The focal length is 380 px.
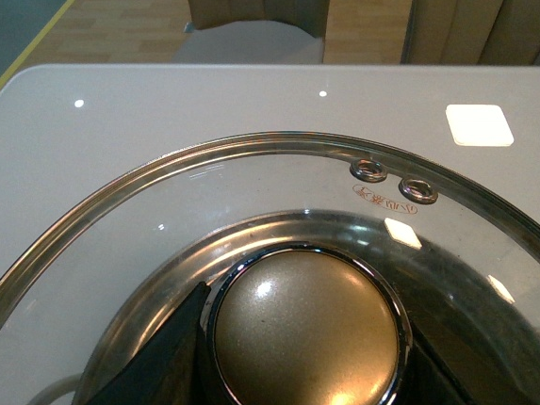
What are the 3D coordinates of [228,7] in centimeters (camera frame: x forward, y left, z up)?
(127.6, 14.0, 65.5)

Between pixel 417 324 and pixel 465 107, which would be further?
pixel 465 107

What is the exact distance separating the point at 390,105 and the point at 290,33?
32.33 inches

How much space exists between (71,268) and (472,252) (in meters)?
0.172

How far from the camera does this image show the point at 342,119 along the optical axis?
1.701 feet

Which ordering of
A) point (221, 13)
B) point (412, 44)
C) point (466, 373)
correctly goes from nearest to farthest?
point (466, 373) < point (412, 44) < point (221, 13)

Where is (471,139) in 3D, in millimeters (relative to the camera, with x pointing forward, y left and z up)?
(486, -257, 80)

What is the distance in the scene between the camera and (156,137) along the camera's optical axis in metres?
0.512

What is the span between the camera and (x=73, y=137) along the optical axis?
1.710 ft

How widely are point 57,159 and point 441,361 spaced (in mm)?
537

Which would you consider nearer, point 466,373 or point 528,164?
point 466,373

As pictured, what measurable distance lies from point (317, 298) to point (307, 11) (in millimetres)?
1269

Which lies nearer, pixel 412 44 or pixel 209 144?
pixel 209 144

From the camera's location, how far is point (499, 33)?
36.77 inches

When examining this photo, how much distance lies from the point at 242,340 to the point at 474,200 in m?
0.141

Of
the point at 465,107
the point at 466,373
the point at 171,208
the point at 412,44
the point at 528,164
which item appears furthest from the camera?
the point at 412,44

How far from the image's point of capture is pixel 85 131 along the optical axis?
527mm

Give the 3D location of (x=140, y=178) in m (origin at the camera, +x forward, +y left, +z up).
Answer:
(0.185, 0.064, 0.012)

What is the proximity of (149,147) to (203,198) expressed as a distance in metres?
0.350

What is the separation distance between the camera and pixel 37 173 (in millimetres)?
480

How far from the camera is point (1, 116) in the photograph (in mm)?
558

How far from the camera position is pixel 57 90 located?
0.591 metres

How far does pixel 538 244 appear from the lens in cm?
15.8
